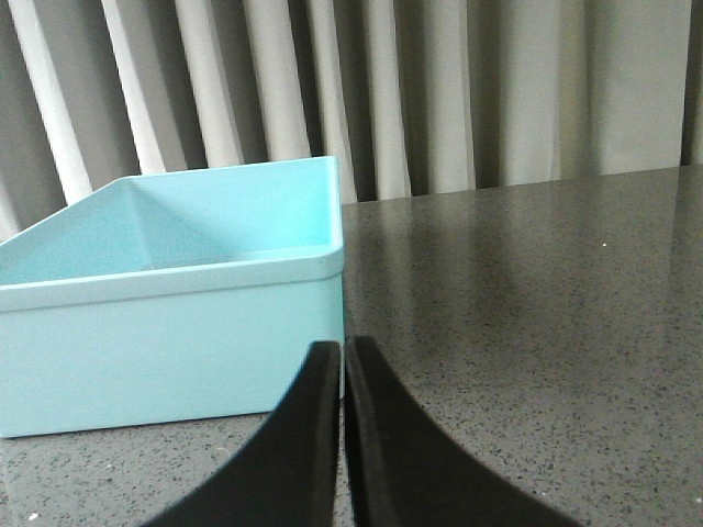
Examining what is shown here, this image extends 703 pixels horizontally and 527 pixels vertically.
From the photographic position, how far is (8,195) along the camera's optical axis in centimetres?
75.9

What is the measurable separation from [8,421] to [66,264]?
16.6 centimetres

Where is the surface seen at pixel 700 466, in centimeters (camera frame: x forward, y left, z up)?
(25.8, -16.6, -10.8)

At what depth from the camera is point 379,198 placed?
78.1cm

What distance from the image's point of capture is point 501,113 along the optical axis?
0.743 meters

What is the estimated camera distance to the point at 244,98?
29.40 inches

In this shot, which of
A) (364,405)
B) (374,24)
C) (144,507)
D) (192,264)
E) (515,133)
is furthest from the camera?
(515,133)

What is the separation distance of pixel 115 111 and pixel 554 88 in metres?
0.597

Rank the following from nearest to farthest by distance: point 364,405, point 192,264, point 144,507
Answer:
point 364,405 → point 144,507 → point 192,264

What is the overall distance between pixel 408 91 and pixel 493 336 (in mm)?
443

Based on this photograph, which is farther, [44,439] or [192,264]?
[192,264]

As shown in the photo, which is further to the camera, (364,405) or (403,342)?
(403,342)

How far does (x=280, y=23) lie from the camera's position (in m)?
0.690

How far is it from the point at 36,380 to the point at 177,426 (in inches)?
3.26

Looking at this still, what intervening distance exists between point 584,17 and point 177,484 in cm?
69.8

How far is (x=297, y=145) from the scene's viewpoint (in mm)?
746

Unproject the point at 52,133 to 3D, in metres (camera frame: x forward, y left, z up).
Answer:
(0.725, 0.401, 0.141)

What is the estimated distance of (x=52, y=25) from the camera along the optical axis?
0.679 meters

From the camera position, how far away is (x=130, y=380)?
12.27 inches

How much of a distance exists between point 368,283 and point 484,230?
18.1cm

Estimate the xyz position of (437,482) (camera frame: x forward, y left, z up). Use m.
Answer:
(0.066, -0.010, -0.030)

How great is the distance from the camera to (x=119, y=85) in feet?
2.480

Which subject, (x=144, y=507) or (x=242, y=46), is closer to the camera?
(x=144, y=507)
